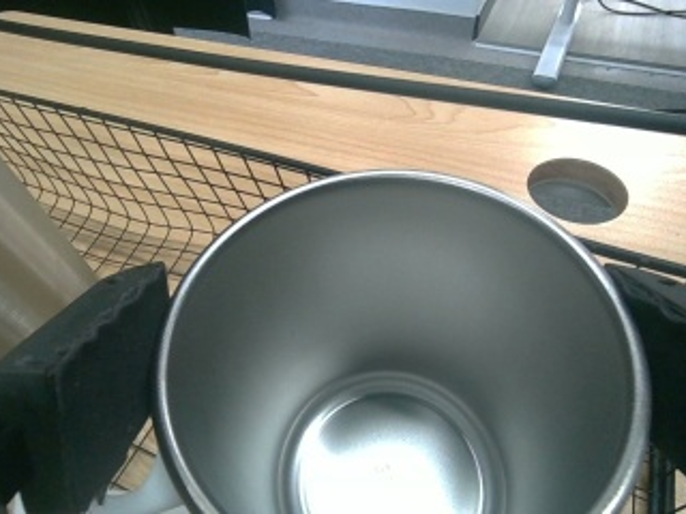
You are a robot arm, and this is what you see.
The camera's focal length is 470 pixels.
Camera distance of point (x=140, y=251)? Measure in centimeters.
around 24.3 cm
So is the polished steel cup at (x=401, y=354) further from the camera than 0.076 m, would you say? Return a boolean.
true
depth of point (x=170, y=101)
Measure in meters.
around 0.333 m
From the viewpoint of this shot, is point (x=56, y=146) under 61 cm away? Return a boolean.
true
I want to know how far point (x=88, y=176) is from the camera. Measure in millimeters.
around 283 mm
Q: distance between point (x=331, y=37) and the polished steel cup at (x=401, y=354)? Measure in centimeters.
around 178.2 cm
